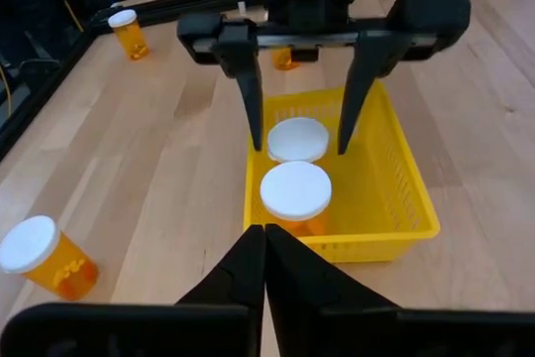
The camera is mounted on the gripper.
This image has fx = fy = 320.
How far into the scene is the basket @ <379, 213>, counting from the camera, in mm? About 251 millimeters.
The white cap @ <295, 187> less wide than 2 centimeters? No.
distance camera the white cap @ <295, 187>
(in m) About 0.205 meters.
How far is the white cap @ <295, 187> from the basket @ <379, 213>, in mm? About 91 millimeters.
